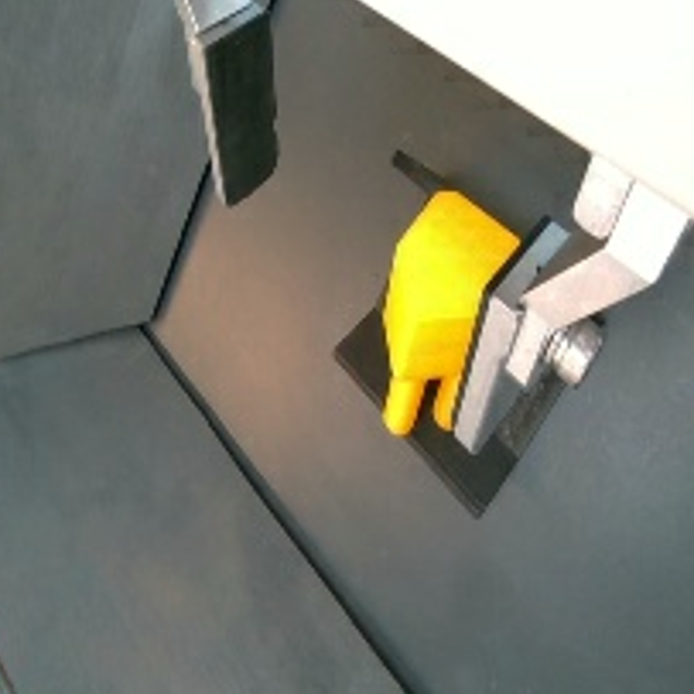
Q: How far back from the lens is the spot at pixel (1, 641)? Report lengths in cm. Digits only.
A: 37
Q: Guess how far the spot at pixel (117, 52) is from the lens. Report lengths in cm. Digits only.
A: 39
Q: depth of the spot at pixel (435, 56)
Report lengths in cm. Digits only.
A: 35
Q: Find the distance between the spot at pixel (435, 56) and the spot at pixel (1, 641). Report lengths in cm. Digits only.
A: 43
